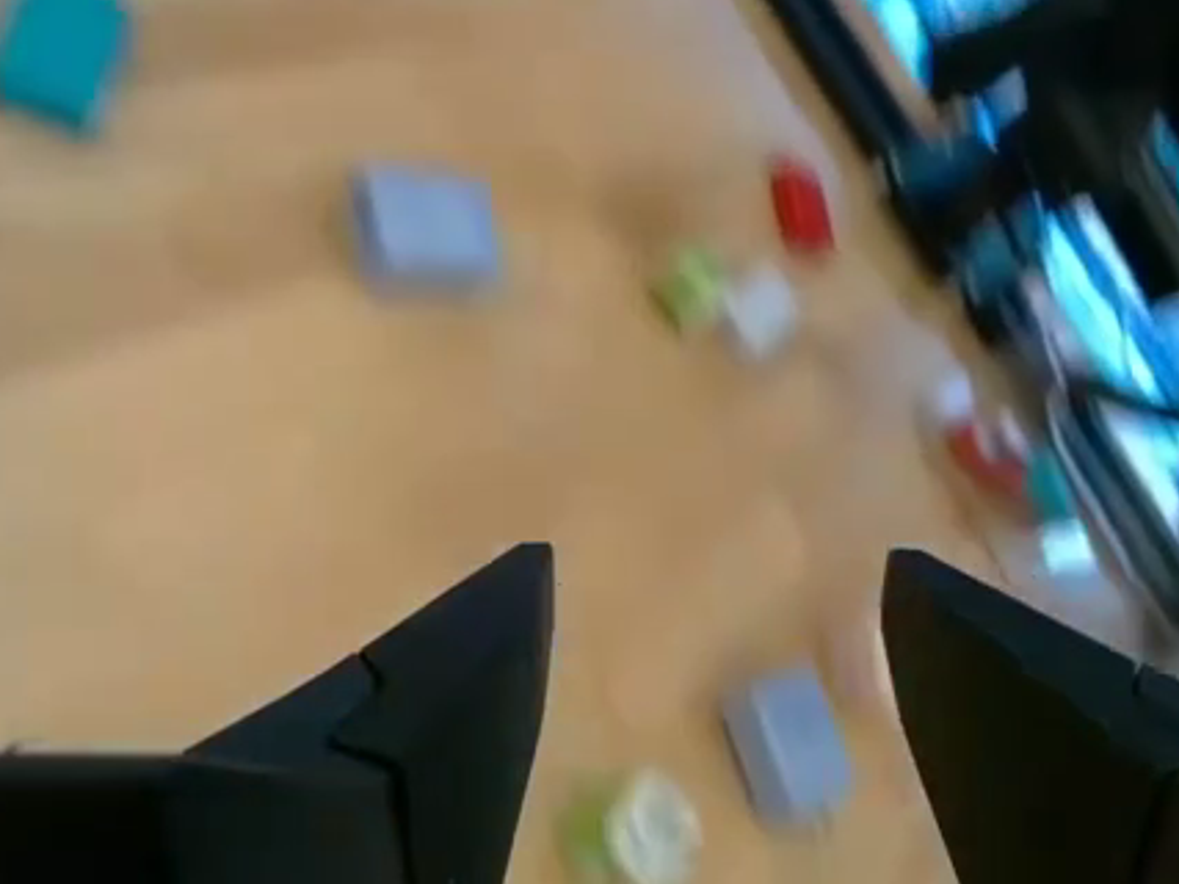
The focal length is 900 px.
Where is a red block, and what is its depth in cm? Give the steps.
Position in the image: (799, 197)
Edge pixels: (788, 160), (812, 253)
Apparent size = sqrt((812 - 788)**2 + (253 - 160)**2) = 96 px
Real size ~ 6.6 cm
Distance from the camera = focal length * real size / apparent size = 900 * 6.6 / 96 = 61.9 cm
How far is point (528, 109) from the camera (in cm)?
48.3
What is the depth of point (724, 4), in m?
0.656
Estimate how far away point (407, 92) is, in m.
0.435
